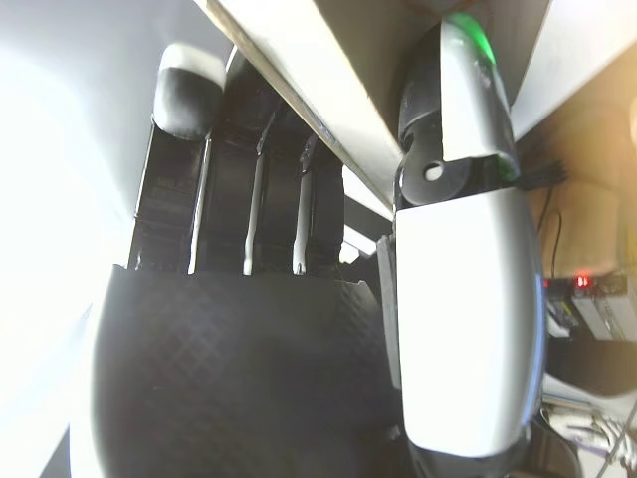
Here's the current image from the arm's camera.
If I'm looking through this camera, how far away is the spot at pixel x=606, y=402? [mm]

876

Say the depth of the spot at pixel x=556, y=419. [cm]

102.6

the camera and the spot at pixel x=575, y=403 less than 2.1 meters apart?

Yes

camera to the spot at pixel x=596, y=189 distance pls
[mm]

727

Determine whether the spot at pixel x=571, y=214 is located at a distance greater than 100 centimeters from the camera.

No

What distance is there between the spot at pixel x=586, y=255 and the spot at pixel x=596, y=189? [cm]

16.2

